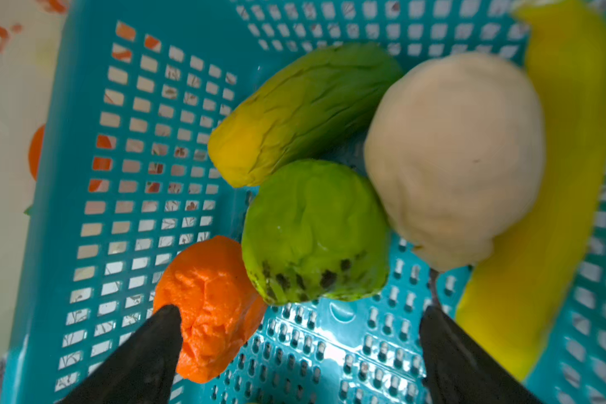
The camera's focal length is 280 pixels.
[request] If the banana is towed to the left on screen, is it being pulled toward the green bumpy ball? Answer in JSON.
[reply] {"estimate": "yes"}
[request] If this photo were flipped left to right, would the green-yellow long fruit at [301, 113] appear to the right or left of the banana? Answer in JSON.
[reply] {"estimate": "right"}
